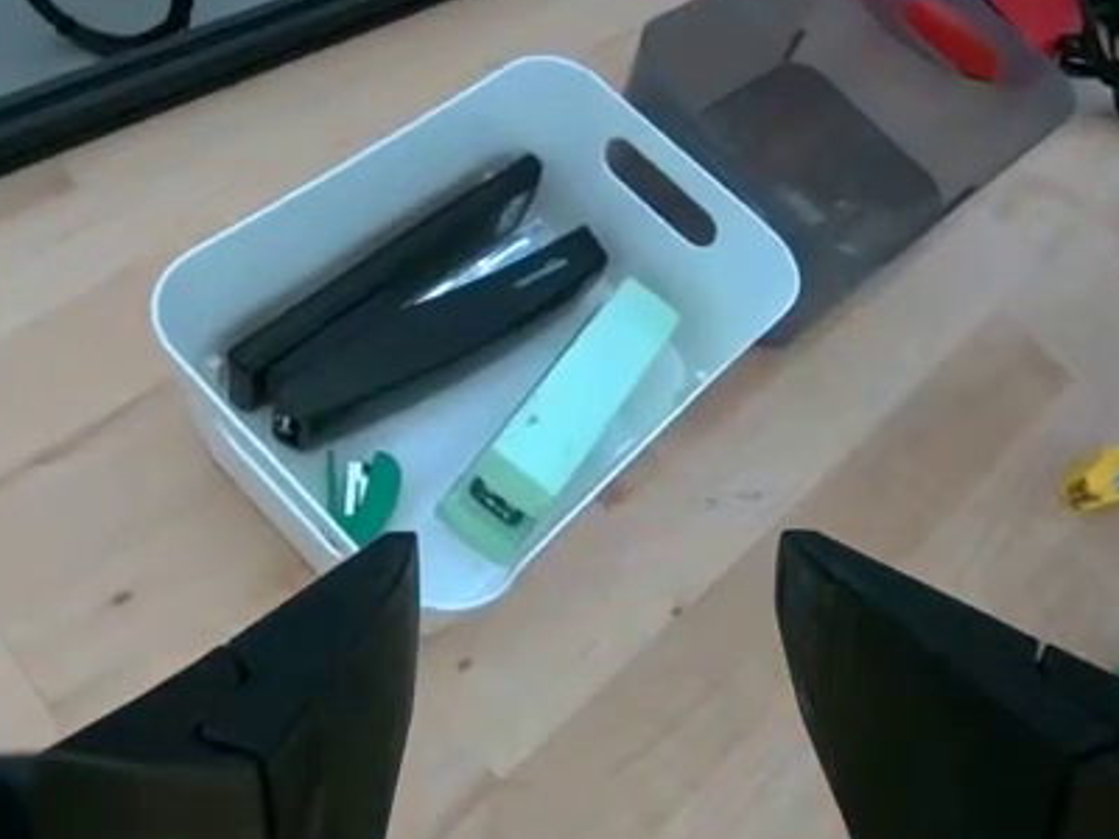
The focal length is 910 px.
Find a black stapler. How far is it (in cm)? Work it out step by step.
Pixel: (381, 334)
Edges: (370, 253), (452, 377)
Size in pixels = √((452 − 370)² + (377 − 253)²) = 149 px
Real size ≈ 5.3 cm
Distance from the camera = focal length × real size ÷ size in pixels = 910 × 5.3 ÷ 149 = 32.4 cm
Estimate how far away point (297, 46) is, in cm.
41.5
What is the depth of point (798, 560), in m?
0.099
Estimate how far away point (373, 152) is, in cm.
30.2
